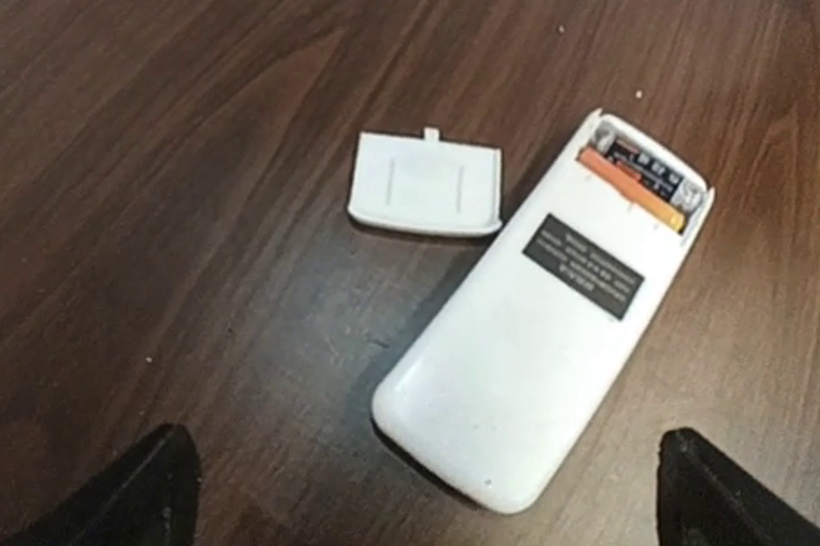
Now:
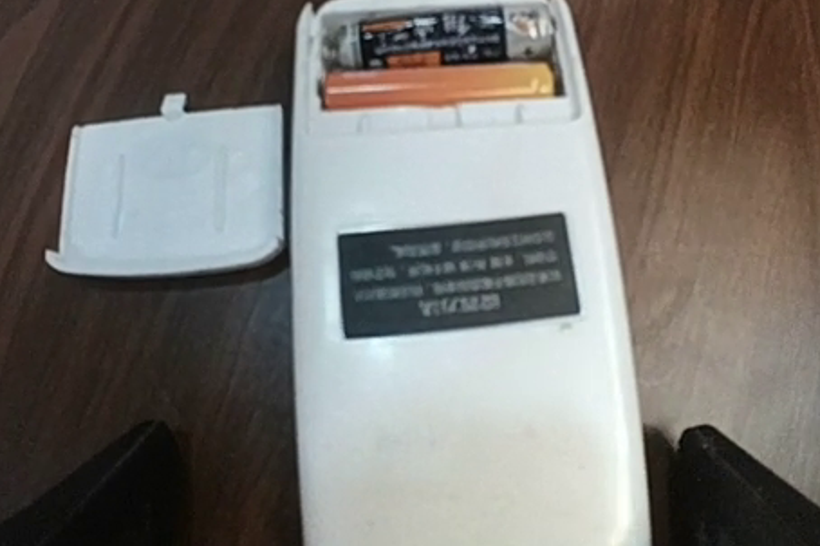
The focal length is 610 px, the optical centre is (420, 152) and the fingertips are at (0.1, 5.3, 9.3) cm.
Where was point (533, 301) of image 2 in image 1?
[606, 300]
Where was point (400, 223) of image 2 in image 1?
[576, 228]
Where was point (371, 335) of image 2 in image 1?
[532, 258]
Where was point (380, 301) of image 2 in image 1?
[546, 250]
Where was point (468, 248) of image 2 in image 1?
[596, 259]
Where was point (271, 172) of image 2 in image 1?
[493, 188]
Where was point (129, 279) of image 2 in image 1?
[395, 231]
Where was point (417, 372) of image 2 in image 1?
[538, 287]
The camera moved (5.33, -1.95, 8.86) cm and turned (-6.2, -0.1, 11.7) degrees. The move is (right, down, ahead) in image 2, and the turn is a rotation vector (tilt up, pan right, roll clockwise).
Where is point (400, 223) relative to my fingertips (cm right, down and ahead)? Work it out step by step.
Match in image 1: (576, 228)
Lens distortion: small
Without the rotation = (576, 228) rotated by (6.2, 0.1, -11.7) degrees = (582, 129)
Disparity in x = 582 - 400 = 182 px
Pixels from centre = 582 - 420 = 162 px
Depth = (focal length * move right - pixels from centre * move ahead) / disparity = (610 * 5.33 - 162 * 8.86) / 182 = (3251.3 - 1435.32) / 182 = 1815.98 / 182 = 10.0 cm
Right of the camera = (x - centre x) * depth / focal length = (400 - 420) * 10.0 / 610 = -0.3 cm
Down from the camera = (y - centre y) * depth / focal length = (223 - 152) * 10.0 / 610 = 1.2 cm
Offset = (right, down, depth) - fingertips = (-0.3, 1.2, 10.0) - (0.1, 5.3, 9.3) = (-0.4, -4.1, 0.7) cm
Between the fingers? no
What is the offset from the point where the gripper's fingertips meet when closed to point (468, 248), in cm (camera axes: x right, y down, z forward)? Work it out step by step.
Match in image 1: (596, 259)
Lens distortion: too large to triangulate
Depth: about 9.5 cm
Right of the camera = (x - centre x) * depth / focal length = (468 - 420) * 9.5 / 610 = 0.7 cm
Down from the camera = (y - centre y) * depth / focal length = (248 - 152) * 9.5 / 610 = 1.5 cm
Offset = (right, down, depth) - fingertips = (0.7, 1.5, 9.5) - (0.1, 5.3, 9.3) = (0.6, -3.8, 0.2) cm
Between the fingers? no
